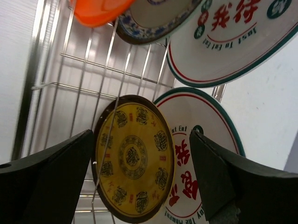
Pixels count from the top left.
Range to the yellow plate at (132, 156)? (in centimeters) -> 23.4
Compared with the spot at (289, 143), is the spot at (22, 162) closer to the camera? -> Yes.
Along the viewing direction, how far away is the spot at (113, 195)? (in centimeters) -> 24.4
